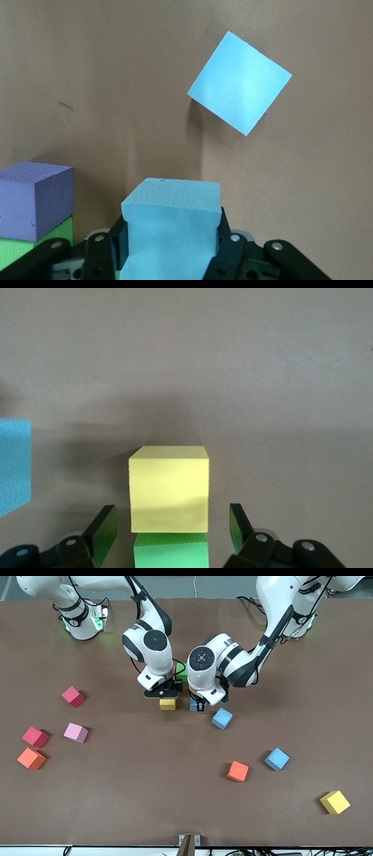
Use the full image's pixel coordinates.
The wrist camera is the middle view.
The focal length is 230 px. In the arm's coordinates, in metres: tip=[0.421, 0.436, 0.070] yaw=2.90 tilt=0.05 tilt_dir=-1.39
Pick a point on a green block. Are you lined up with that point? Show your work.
Green block: at (172, 550)
Going straight down, the gripper lands at: (174, 503)
Offset right in the image ≈ -0.002 m
Offset up in the image ≈ -0.042 m
Image right, in the arm's axes = (cos(yaw), sin(yaw)) = (cos(2.90), sin(2.90)) = (-0.971, 0.239)
Image up, in the arm's axes = (-sin(yaw), cos(yaw)) = (-0.239, -0.971)
Move = offset right · image right + offset up · image up = -0.002 · (-0.971, 0.239) + (-0.042) · (-0.239, -0.971) = (0.012, 0.040) m
Target = tip + move = (0.421, 0.436) + (0.012, 0.040) = (0.433, 0.476) m
Length of the move = √(0.012² + 0.040²) = 0.042 m
Lined up (within 0.02 m)? 0.042 ≥ 0.02, so no
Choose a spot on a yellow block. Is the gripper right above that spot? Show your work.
Yellow block: at (169, 486)
Going straight down, the gripper lands at: (174, 503)
Offset right in the image ≈ -0.003 m
Offset up in the image ≈ 0.014 m
Image right, in the arm's axes = (cos(yaw), sin(yaw)) = (cos(2.90), sin(2.90)) = (-0.971, 0.239)
Image up, in the arm's axes = (-sin(yaw), cos(yaw)) = (-0.239, -0.971)
Move = offset right · image right + offset up · image up = -0.003 · (-0.971, 0.239) + 0.014 · (-0.239, -0.971) = (0.000, -0.014) m
Target = tip + move = (0.421, 0.436) + (0.000, -0.014) = (0.421, 0.422) m
Length of the move = √(0.000² + (-0.014)²) = 0.014 m
Lined up (within 0.02 m)? 0.014 < 0.02, so yes
